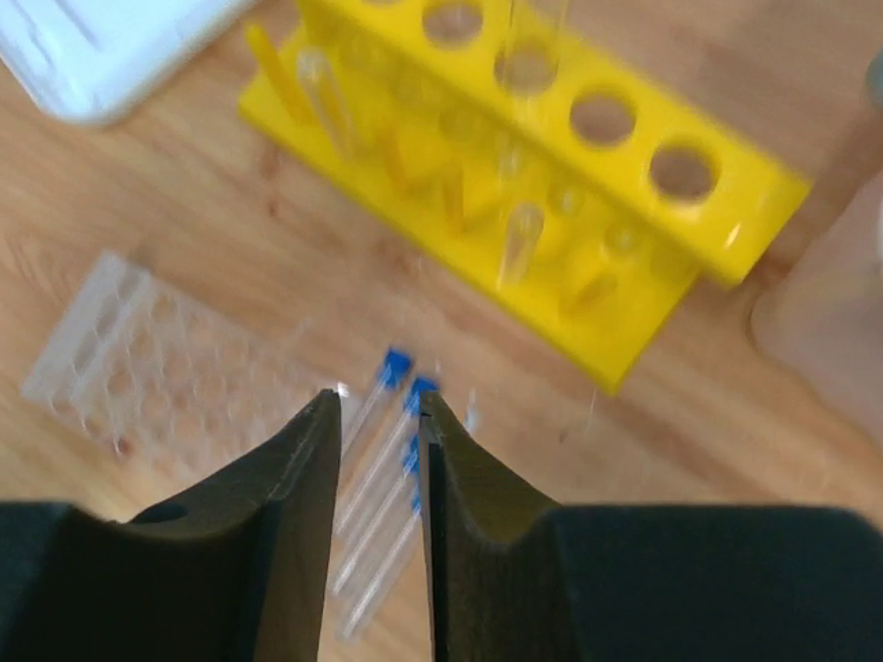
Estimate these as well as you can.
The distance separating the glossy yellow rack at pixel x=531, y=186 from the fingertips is 16.7 centimeters.
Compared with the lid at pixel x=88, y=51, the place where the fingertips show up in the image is lower.
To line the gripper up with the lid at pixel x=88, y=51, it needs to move 16.7 centimeters left.
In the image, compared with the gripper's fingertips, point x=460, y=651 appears lower.
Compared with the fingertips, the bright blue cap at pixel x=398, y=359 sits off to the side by 0.3 centimeters right.
